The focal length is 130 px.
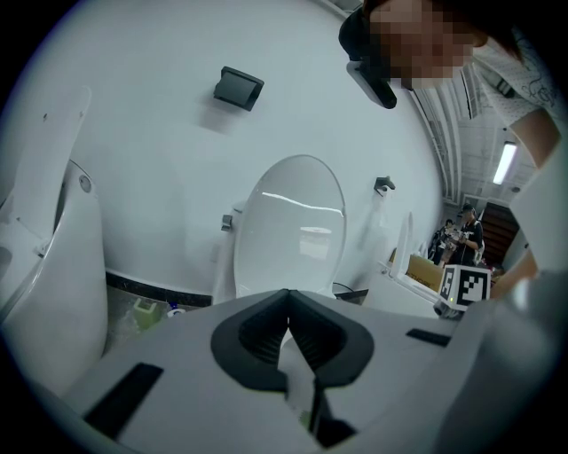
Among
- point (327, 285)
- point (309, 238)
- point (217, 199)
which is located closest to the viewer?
point (309, 238)

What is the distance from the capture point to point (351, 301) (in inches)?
45.38

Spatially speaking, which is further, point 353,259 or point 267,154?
point 353,259

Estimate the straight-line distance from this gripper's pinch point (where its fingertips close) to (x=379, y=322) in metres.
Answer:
0.07

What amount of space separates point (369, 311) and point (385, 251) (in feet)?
5.32

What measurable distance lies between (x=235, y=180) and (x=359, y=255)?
1.09 meters

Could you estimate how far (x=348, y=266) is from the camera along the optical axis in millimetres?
1013

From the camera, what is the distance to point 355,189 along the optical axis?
818 mm

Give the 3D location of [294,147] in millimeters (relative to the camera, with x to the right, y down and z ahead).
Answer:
(45, -378, 583)

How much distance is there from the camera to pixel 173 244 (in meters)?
0.48

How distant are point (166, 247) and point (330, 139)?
3.217ft

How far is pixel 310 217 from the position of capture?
381 mm

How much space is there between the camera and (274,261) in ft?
1.12

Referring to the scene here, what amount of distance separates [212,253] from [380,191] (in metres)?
1.21

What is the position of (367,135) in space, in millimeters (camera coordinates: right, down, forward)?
(588, -649, 747)

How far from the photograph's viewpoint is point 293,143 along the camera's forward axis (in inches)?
22.65

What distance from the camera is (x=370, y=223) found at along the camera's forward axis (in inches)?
39.07

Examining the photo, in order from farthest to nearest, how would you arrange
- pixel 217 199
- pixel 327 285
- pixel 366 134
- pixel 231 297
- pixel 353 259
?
pixel 353 259 > pixel 366 134 > pixel 217 199 > pixel 327 285 > pixel 231 297

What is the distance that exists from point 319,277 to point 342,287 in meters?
0.84

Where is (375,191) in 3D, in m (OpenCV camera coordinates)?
(0.720, -0.282, 0.920)

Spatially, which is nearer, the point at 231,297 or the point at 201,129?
the point at 231,297

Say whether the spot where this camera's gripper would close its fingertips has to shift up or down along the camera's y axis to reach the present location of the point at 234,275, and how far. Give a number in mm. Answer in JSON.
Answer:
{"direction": "down", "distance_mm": 59}

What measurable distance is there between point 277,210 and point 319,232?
0.15m

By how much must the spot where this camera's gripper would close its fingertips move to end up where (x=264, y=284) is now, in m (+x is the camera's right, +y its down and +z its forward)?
(-0.061, 0.096, 0.219)

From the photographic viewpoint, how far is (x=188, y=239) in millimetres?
505

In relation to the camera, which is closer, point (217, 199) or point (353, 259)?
point (217, 199)

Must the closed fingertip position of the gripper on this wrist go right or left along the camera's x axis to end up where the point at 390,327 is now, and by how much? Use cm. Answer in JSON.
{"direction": "right", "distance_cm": 4.3}
